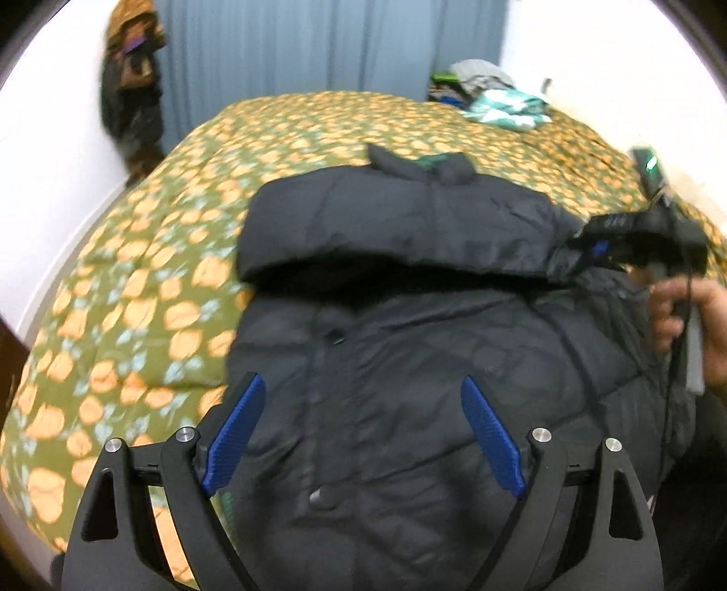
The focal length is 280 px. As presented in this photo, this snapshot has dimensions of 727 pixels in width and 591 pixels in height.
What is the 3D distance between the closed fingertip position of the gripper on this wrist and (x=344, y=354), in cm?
6.6

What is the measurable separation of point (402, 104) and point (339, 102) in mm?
365

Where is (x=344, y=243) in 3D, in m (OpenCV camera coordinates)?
(-0.015, -0.051, 0.241)

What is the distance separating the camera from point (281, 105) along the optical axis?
1.017 m

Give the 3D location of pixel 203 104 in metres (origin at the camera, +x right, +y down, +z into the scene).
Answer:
(-1.325, -1.653, 1.637)

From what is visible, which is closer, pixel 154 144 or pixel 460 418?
pixel 460 418

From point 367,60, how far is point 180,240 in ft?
7.590

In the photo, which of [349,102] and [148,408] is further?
[349,102]

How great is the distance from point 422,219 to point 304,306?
151 millimetres

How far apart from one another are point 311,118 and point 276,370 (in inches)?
37.11

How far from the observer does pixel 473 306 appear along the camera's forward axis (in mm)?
217

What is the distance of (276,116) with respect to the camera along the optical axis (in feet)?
2.745

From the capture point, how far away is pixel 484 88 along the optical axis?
166.4 cm

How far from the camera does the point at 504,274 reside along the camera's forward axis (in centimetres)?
24.7

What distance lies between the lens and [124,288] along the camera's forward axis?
0.263 m

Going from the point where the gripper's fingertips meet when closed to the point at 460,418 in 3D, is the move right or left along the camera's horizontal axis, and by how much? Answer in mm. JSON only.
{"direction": "right", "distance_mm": 59}

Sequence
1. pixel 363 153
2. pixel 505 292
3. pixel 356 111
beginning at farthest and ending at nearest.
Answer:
pixel 356 111 > pixel 363 153 > pixel 505 292

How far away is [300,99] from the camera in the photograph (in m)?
1.119

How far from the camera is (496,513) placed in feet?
0.342

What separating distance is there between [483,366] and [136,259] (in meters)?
0.433

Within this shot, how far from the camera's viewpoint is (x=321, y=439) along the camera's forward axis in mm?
146

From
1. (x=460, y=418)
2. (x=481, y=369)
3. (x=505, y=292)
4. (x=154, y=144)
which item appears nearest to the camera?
(x=460, y=418)

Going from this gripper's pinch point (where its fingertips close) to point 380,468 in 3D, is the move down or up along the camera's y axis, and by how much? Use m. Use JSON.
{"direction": "down", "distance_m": 0.057}

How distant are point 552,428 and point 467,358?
0.080 metres

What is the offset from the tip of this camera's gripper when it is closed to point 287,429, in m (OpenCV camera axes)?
(-0.043, 0.040, 0.017)

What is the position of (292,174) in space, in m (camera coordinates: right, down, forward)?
(-0.126, -0.235, 0.471)

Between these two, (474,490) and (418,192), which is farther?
(418,192)
